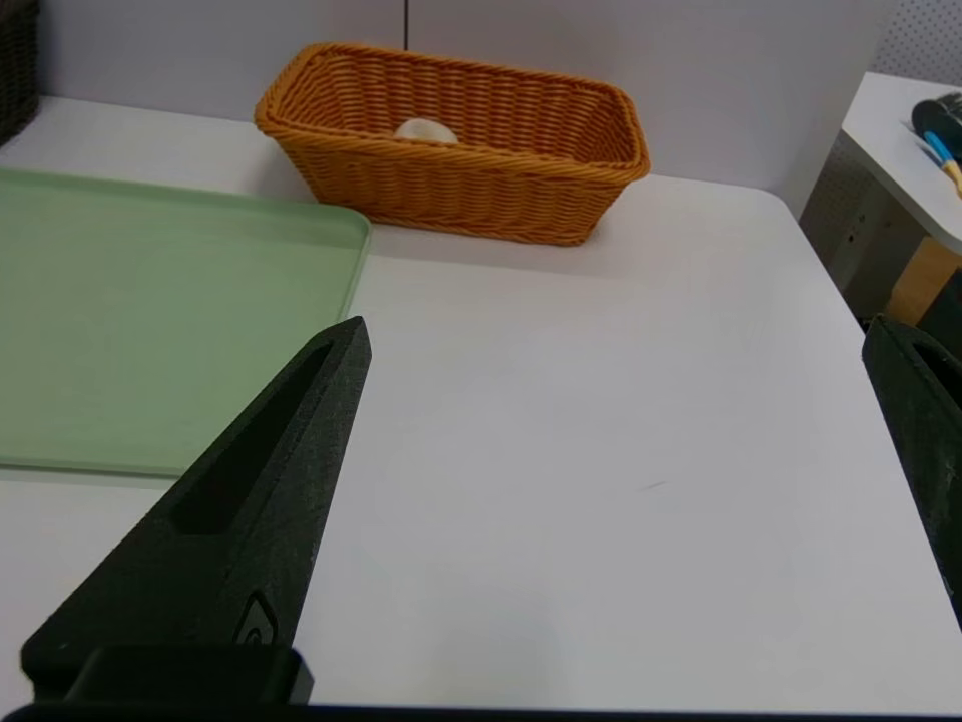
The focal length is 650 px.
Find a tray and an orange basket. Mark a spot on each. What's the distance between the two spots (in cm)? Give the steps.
Tray: at (113, 302), depth ≈ 40.7 cm
Orange basket: at (473, 181), depth ≈ 48.2 cm
Offset across the image ≈ 23.8 cm
Depth offset = 48.2 − 40.7 = 7.5 cm
Distance = √(offset across the image² + depth offset²) = √(23.8² + 7.5²) = 25.0 cm
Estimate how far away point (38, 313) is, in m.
0.389
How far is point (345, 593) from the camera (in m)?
0.295
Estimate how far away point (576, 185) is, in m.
0.480
